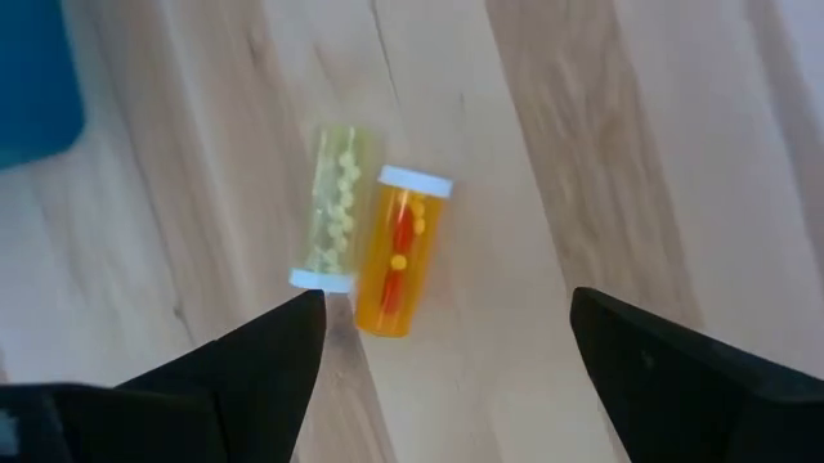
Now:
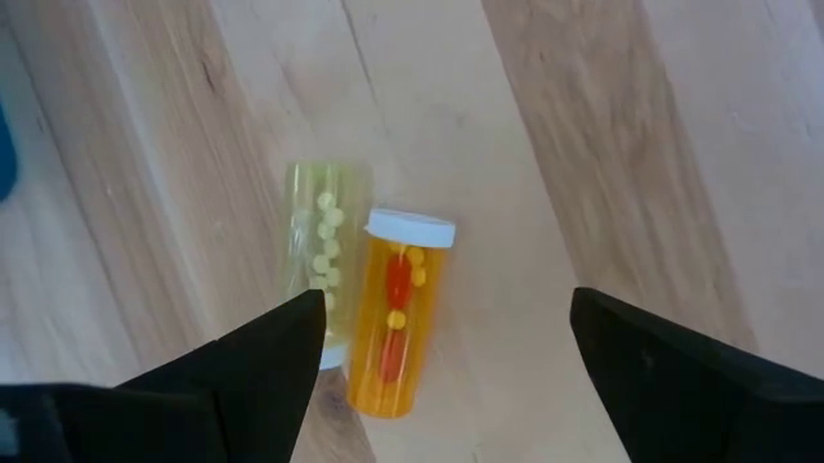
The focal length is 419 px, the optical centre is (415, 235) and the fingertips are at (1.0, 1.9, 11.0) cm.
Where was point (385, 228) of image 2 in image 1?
[394, 177]
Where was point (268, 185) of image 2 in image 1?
[298, 145]
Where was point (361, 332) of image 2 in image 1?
[367, 268]
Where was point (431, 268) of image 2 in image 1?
[430, 218]
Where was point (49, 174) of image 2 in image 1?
[112, 124]
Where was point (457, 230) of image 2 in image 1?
[453, 189]
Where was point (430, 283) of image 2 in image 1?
[429, 230]
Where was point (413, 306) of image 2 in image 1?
[414, 250]
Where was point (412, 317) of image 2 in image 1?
[412, 259]
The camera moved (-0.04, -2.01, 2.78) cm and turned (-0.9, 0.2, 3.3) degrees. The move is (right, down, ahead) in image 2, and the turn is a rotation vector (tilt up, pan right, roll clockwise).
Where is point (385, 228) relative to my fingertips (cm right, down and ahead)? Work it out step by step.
Match in image 1: (394, 177)
Lens distortion: small
With the camera's turn undone = (394, 177) rotated by (0.9, -0.2, -3.3) degrees = (389, 172)
Shift in y = 172 - 228 = -56 px
Pixels from centre = 172 - 235 = -63 px
Depth = (focal length * move down - pixels from centre * move ahead) / shift = (419 * (-2.01) - (-63) * 2.78) / (-56) = (-842.19 - (-175.14)) / (-56) = -667.05 / (-56) = 11.9 cm
Right of the camera = (x - centre x) * depth / focal length = (385 - 415) * 11.9 / 419 = -0.9 cm
Down from the camera = (y - centre y) * depth / focal length = (228 - 235) * 11.9 / 419 = -0.2 cm
Offset = (right, down, depth) - fingertips = (-0.9, -0.2, 11.9) - (1.0, 1.9, 11.0) = (-1.9, -2.1, 0.9) cm
Between the fingers? no
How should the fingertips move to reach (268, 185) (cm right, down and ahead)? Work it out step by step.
Match in image 1: (298, 145)
Lens distortion: small
With the camera's turn undone = (298, 145) rotated by (0.9, -0.2, -3.3) degrees = (291, 145)
Shift in y = 145 - 185 = -40 px
Pixels from centre = 145 - 235 = -90 px
Depth = (focal length * move down - pixels from centre * move ahead) / shift = (419 * (-2.01) - (-90) * 2.78) / (-40) = (-842.19 - (-250.2)) / (-40) = -591.99 / (-40) = 14.8 cm
Right of the camera = (x - centre x) * depth / focal length = (268 - 415) * 14.8 / 419 = -5.2 cm
Down from the camera = (y - centre y) * depth / focal length = (185 - 235) * 14.8 / 419 = -1.8 cm
Offset = (right, down, depth) - fingertips = (-5.2, -1.8, 14.8) - (1.0, 1.9, 11.0) = (-6.2, -3.7, 3.8) cm
Between the fingers? no
